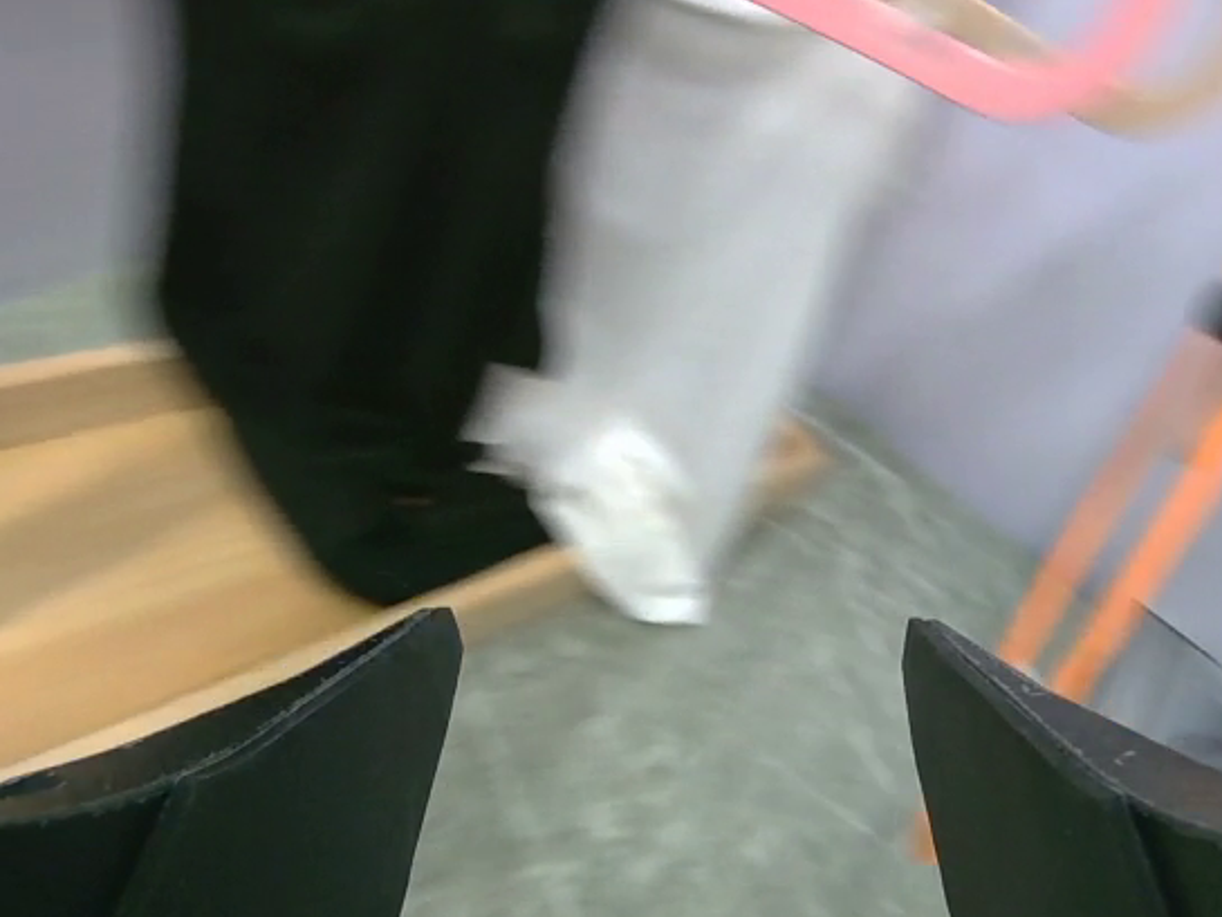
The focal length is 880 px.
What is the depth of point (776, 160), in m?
0.39
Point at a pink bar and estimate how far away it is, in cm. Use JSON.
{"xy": [978, 81], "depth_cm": 27.0}
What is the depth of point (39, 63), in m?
0.49
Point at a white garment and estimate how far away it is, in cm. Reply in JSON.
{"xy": [729, 155], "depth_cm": 40.0}
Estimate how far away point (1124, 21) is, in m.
0.25
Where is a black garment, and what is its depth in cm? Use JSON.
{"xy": [371, 126], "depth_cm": 32.4}
